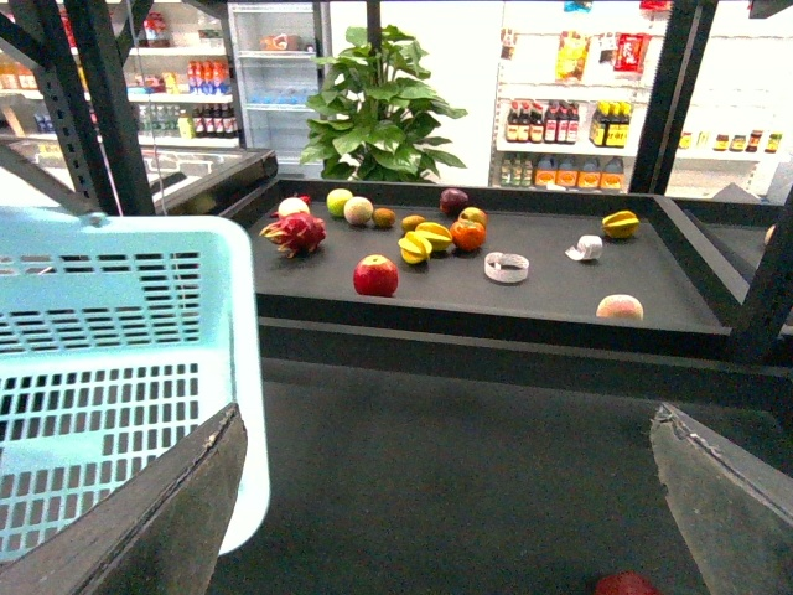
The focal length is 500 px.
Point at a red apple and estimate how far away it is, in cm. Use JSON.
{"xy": [374, 274], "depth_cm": 100.2}
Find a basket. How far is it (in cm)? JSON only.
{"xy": [112, 373], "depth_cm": 52.1}
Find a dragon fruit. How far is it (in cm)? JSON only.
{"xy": [293, 232], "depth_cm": 115.0}
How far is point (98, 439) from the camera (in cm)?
49.1
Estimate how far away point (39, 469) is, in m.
0.459
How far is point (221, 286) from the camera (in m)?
0.503
